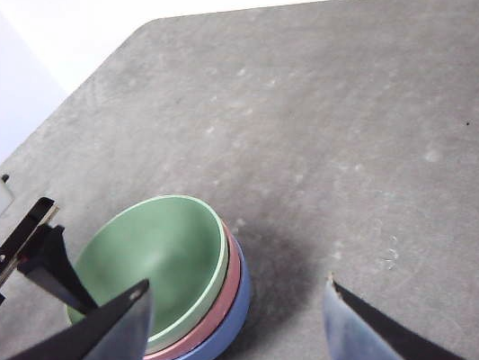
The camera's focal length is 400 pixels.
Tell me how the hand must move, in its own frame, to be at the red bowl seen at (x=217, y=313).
left: 0.016 metres, then down: 0.120 metres, then forward: 0.156 metres
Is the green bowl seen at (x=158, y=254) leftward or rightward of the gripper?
left
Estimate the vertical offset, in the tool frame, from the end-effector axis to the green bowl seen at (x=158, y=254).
down: 0.123 metres
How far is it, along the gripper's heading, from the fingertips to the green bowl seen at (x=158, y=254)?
0.264 metres
